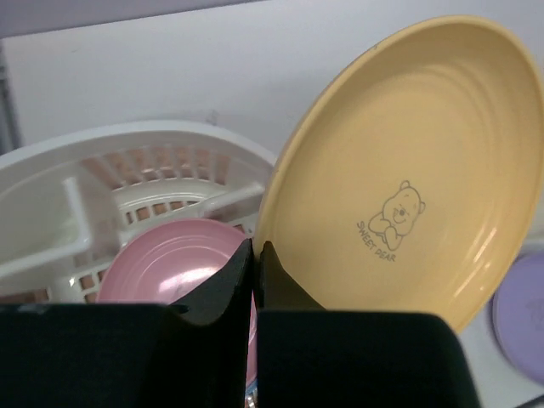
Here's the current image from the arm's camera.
If I'm looking through this camera, how far away is the point at (334,190) in mm? No need to be exact. Spell it out. one hundred sixty-nine millimetres
I wonder if the point at (387,246) is further away from the camera than the point at (222,135). Reply YES or NO. NO
Find the distance between the point at (49,70) and the point at (503,87). Use mm. No need to be exact. Spell it out. five hundred twenty-six millimetres
What depth would a depth sensor at the camera report for the point at (359,212) in mm? No need to be exact. Spell it out. one hundred eighty millimetres
What's the depth to the point at (49,70) in mm? No need to be exact. Spell it out. four hundred fifty-three millimetres
Verify: the point at (246,38) has smaller depth from the camera than the point at (503,87). Reply YES or NO. NO
